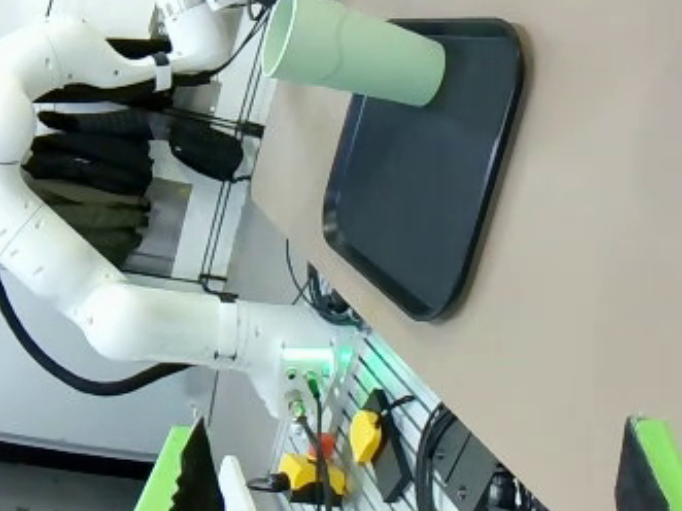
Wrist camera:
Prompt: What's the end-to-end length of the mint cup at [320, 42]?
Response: 0.171 m

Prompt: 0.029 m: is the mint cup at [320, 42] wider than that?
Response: yes

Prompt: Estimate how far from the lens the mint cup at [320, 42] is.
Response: 0.628 m

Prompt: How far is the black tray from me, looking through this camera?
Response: 0.712 m

